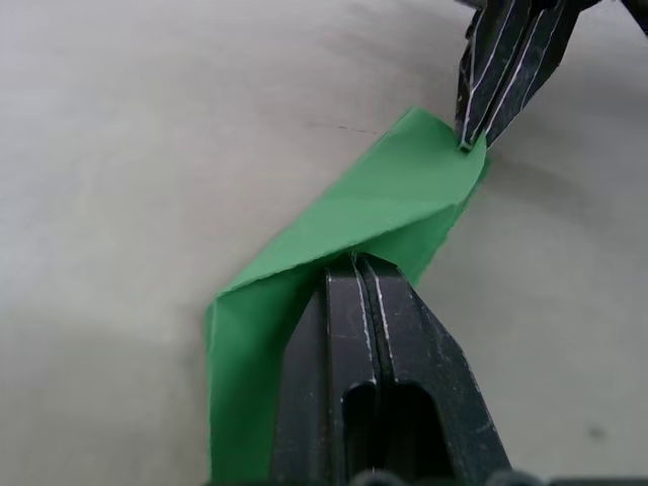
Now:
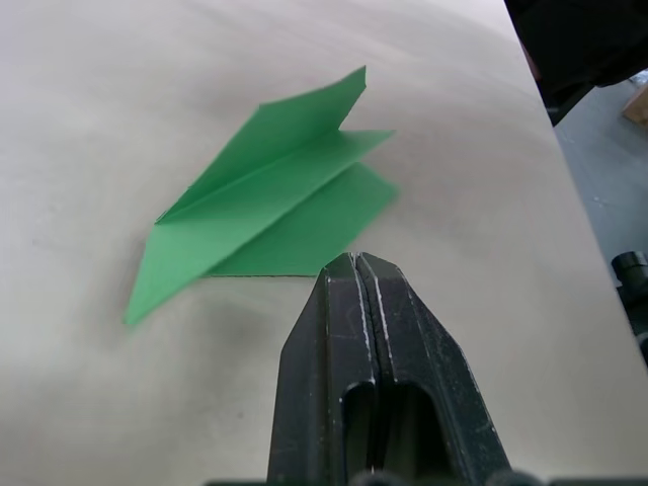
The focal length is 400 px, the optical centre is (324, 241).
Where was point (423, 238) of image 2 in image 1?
[540, 212]
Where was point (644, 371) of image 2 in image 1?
out of view
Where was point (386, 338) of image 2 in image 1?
on the gripper
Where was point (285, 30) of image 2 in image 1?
out of view
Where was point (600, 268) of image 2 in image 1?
out of view
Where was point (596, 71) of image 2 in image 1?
out of view
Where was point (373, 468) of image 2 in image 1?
on the gripper
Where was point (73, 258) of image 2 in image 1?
[22, 276]
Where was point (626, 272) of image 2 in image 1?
out of view
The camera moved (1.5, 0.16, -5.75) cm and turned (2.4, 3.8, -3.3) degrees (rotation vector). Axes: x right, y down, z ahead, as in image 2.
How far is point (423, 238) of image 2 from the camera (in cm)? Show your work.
In image 1: (540, 212)
Lens distortion: small
With the camera's turn undone = (540, 212) rotated by (-2.4, -3.8, 3.3) degrees = (507, 241)
Shift in x = 507 - 423 = 84 px
Pixels from centre = 507 - 324 = 183 px
Depth = (focal length * move right - pixels from centre * move ahead) / shift = (400 * 1.5 - 183 * (-5.75)) / 84 = (600 - (-1052.25)) / 84 = 1652.25 / 84 = 19.7 cm
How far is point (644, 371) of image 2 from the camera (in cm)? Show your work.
In image 1: out of view, so can't triangulate
Depth ~ 18.3 cm
